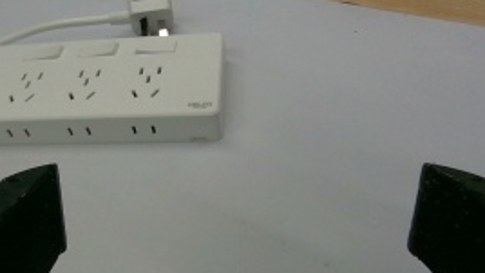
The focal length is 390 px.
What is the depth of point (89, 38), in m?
0.353
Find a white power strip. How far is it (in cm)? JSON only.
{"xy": [129, 89], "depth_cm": 26.0}
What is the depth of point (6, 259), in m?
0.071
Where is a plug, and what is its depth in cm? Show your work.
Pixel: (151, 13)
Endpoints: (129, 14), (172, 14)
Span in the image = 172 − 129 = 43 px
Actual span ≈ 3.5 cm
Depth = focal length × actual span / span in the image = 390 × 3.5 / 43 = 31.7 cm
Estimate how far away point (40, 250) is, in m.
0.082
